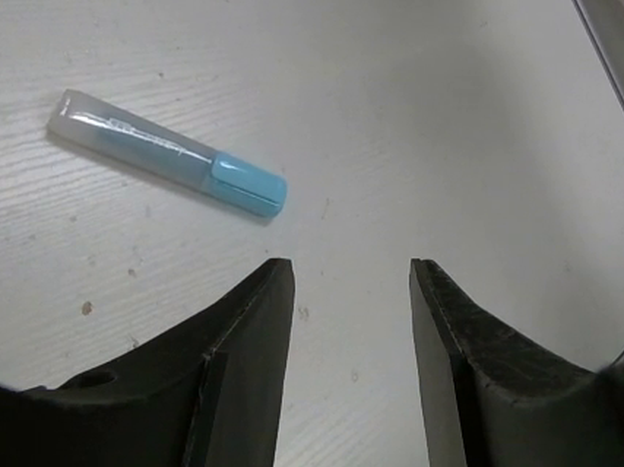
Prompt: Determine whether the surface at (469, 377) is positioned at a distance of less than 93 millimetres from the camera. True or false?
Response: True.

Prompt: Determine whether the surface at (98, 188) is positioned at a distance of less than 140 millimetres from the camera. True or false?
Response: False.

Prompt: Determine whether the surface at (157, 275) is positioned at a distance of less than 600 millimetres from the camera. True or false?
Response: True.

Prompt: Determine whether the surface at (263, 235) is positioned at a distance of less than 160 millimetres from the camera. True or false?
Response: False.

